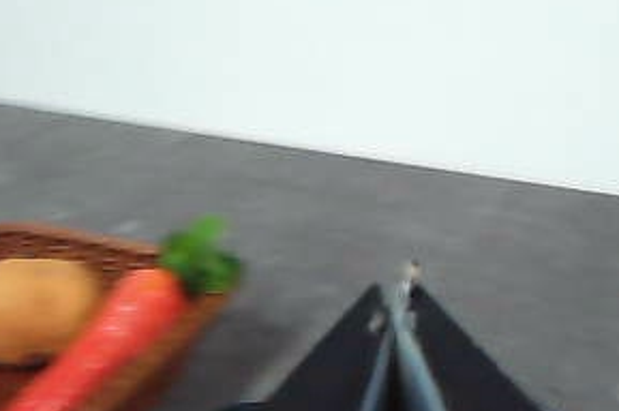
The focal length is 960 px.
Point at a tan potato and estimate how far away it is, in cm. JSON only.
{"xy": [13, 313], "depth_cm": 54.1}
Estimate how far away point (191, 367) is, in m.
0.591
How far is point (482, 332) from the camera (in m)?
0.621
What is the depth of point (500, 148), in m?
0.844
